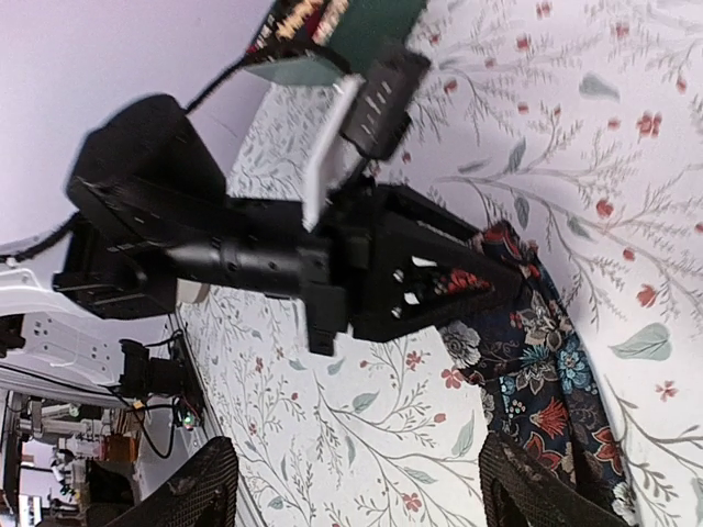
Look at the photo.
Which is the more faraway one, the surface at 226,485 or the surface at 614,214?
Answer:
the surface at 614,214
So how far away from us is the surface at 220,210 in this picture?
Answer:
0.180 m
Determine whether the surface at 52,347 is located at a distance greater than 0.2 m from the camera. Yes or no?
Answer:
yes
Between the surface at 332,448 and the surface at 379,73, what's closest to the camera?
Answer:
the surface at 379,73
